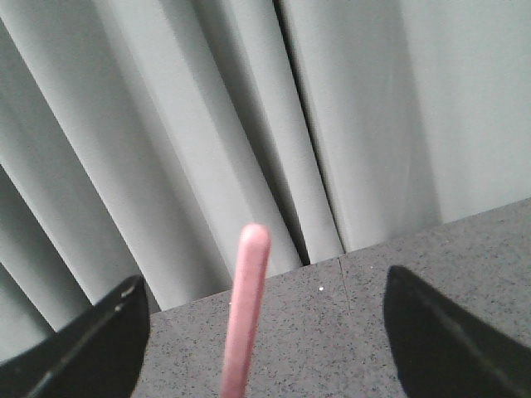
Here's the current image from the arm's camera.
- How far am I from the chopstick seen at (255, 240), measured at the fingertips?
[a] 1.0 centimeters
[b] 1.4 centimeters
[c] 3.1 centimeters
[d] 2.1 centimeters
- [c]
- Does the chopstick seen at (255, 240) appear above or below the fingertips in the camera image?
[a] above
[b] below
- [a]
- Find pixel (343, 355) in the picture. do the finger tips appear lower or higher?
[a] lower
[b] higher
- [b]
